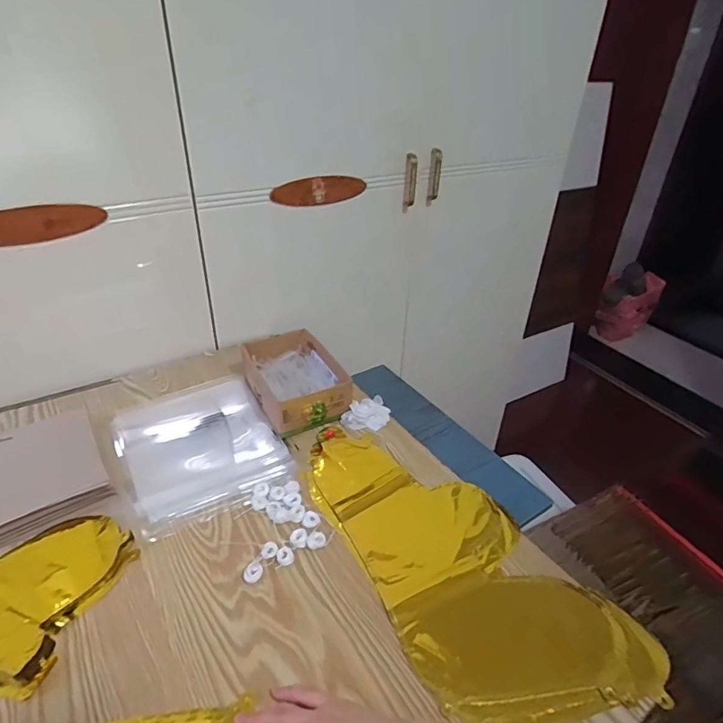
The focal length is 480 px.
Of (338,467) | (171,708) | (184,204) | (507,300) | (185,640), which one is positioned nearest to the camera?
(171,708)

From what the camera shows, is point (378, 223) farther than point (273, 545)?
Yes

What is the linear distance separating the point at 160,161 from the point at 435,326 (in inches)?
43.86

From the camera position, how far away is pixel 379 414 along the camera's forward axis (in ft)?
2.590

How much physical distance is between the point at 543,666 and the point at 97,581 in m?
0.490

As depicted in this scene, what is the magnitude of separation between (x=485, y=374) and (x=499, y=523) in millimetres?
1187

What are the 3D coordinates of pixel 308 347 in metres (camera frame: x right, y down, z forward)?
(-0.098, -0.025, 0.891)

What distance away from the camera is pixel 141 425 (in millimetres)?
752

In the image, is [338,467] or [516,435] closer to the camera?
[338,467]

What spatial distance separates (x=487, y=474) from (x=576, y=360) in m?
2.113

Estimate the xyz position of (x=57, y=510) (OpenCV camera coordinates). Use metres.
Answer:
(-0.383, 0.188, 0.610)

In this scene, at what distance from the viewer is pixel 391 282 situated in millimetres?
1219

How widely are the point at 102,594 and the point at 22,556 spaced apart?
0.119m

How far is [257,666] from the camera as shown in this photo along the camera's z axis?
0.473m

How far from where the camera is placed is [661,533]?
3.284 ft

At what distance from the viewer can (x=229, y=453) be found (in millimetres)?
721

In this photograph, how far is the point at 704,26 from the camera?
2.096 metres

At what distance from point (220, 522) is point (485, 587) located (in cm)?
32.9

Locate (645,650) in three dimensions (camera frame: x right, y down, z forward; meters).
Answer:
(0.303, 0.307, 0.514)

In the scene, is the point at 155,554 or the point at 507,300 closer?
the point at 155,554

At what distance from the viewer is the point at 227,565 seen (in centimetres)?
56.2

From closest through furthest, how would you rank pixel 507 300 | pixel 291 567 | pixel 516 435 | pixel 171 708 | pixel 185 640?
pixel 171 708 < pixel 185 640 < pixel 291 567 < pixel 507 300 < pixel 516 435

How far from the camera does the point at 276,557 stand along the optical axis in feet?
1.858
